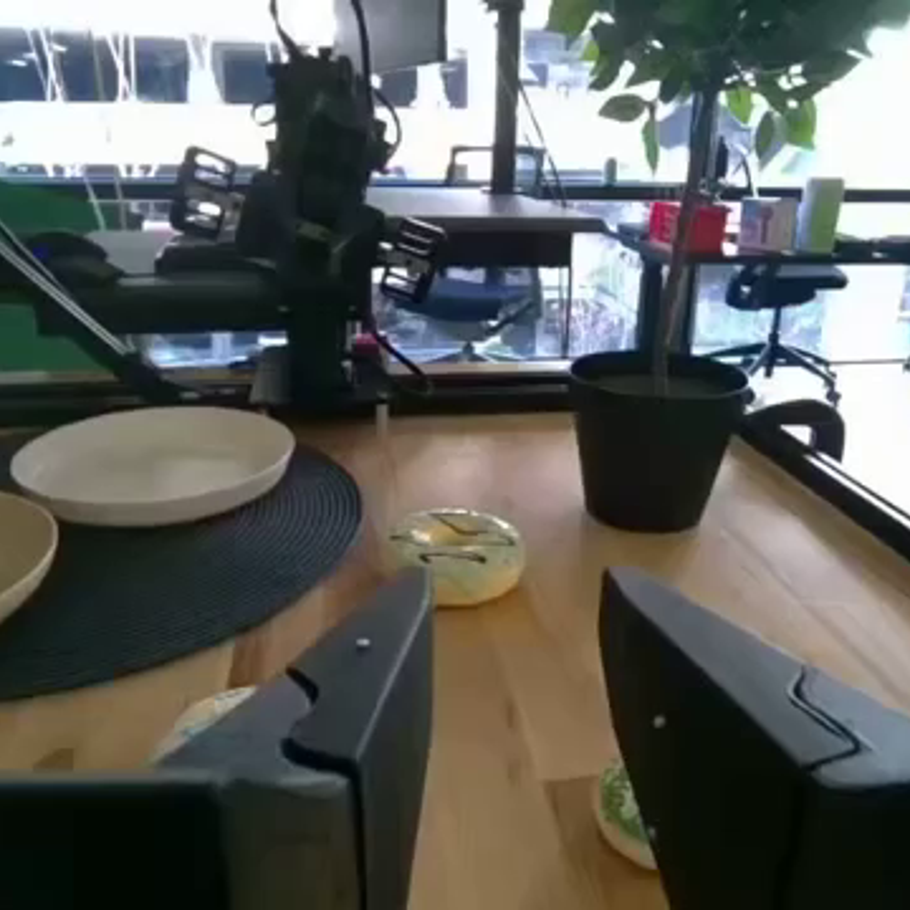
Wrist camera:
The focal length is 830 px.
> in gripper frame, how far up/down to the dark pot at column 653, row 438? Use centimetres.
Down 11.2 centimeters.
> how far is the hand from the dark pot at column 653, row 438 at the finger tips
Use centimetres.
41.8 centimeters.
